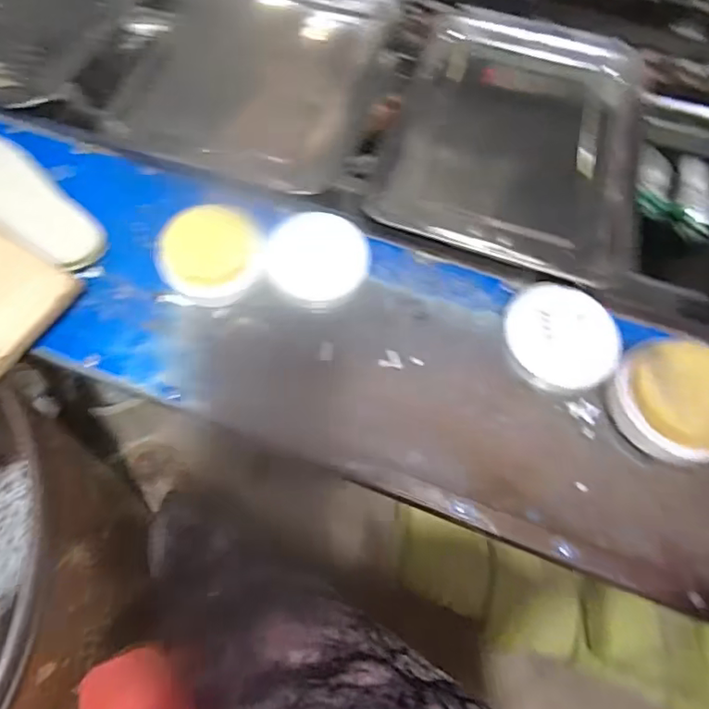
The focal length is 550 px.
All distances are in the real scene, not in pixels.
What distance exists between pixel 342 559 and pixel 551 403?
0.606 meters

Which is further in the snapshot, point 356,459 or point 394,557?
point 394,557

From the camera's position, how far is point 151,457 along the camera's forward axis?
100.6 centimetres

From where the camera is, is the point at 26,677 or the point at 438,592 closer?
the point at 26,677

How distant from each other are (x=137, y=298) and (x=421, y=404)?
0.300 metres

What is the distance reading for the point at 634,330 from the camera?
0.558m

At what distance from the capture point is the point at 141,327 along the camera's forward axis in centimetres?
52.7

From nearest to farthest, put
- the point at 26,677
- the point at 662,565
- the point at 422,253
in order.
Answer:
1. the point at 26,677
2. the point at 662,565
3. the point at 422,253

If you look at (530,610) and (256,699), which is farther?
(530,610)

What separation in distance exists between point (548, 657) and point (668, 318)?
2.095 ft

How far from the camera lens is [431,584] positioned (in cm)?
99.6

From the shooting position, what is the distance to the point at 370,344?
0.549 meters

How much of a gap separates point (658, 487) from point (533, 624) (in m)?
0.551

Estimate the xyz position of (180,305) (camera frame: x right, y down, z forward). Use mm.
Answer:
(-175, -50, 534)

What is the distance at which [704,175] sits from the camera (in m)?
1.227

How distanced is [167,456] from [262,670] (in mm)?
615

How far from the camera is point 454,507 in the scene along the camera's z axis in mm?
492

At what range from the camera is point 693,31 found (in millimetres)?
791

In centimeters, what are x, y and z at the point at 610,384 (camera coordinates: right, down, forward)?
(23.2, 2.4, 54.2)

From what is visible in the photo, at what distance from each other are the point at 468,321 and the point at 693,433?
207mm

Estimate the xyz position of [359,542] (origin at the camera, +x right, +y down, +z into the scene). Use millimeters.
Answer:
(3, 326, 1022)

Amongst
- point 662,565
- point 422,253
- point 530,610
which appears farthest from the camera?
point 530,610

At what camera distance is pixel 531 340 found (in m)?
0.549
